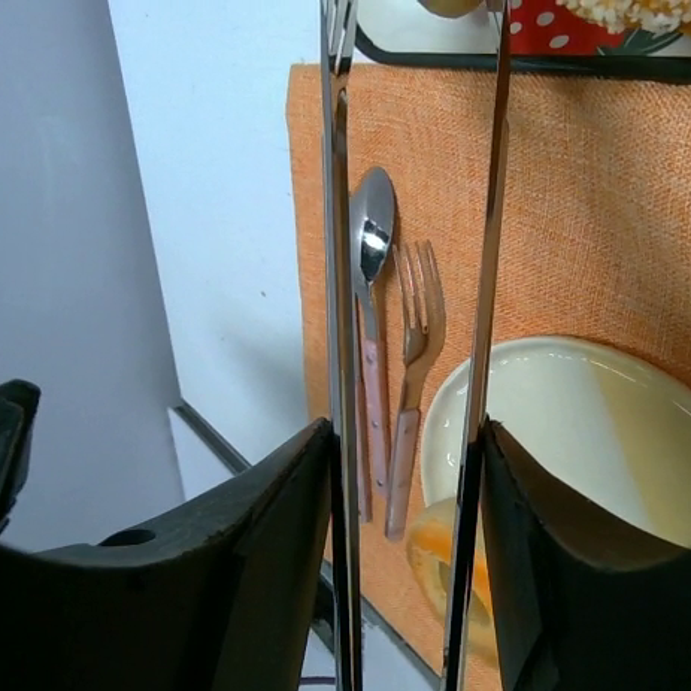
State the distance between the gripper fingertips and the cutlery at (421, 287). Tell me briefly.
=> Approximately 170 mm.
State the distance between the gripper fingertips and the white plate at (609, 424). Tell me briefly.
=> Approximately 119 mm.
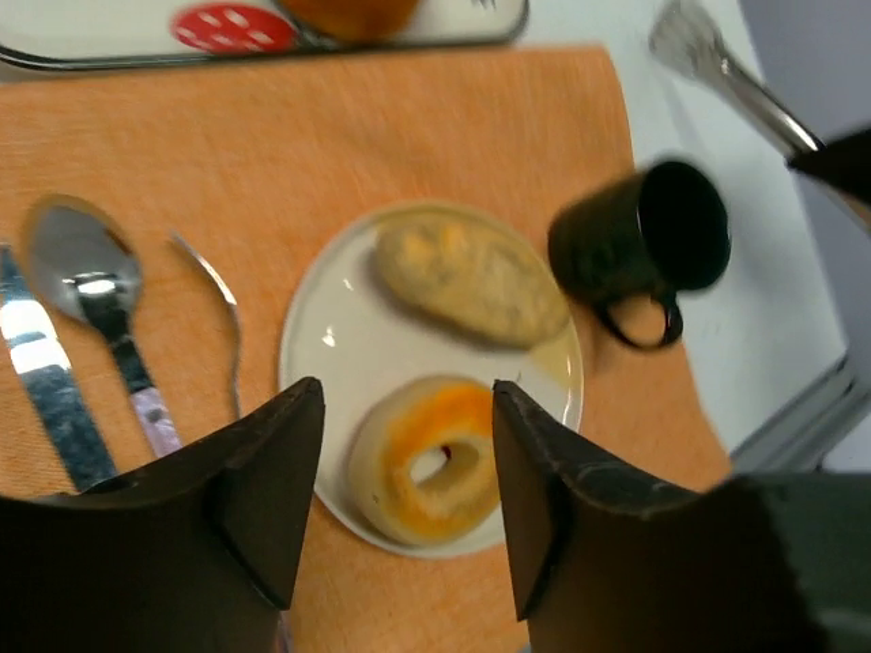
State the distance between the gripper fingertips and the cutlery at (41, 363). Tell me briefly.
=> Approximately 174 mm.
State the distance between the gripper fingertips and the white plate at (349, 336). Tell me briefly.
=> Approximately 149 mm.
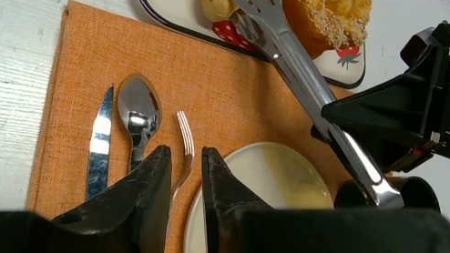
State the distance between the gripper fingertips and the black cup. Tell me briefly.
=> Approximately 381 mm.
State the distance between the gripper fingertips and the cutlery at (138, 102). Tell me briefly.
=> Approximately 182 mm.
